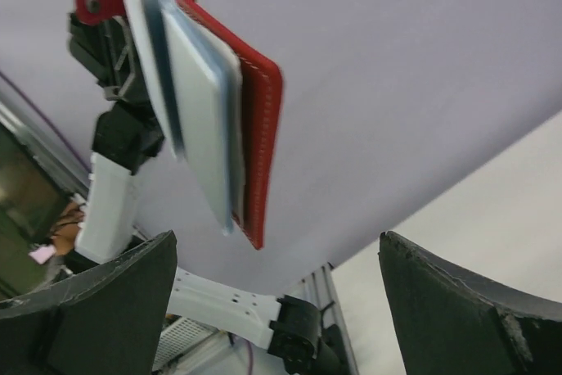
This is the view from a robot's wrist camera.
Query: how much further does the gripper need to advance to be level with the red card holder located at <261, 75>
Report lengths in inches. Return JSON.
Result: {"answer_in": 0.5}
